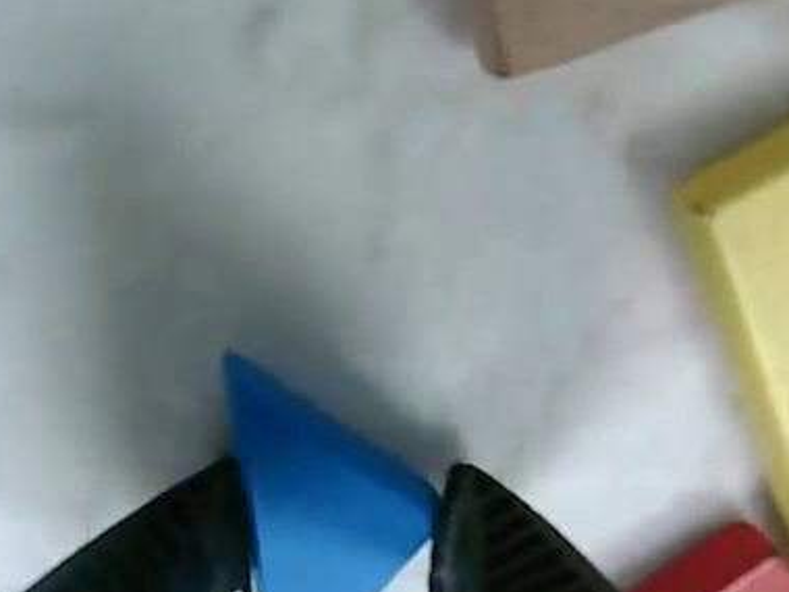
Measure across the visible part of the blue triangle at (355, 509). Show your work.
True size ≈ 2.3 cm
Edge pixels: (251, 526), (438, 496)
Size in the image = √((438 - 251)² + (526 - 496)²) = 189 px
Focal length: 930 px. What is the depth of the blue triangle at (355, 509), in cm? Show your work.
Depth = focal length × true size / size in the image = 930 × 2.3 / 189 = 11.3 cm
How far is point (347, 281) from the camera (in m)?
0.107
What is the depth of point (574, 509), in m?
0.127
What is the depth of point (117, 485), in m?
0.114
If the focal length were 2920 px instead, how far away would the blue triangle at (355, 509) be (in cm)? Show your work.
Depth = focal length × true size / size in the image = 2920 × 2.3 / 189 = 35.5 cm
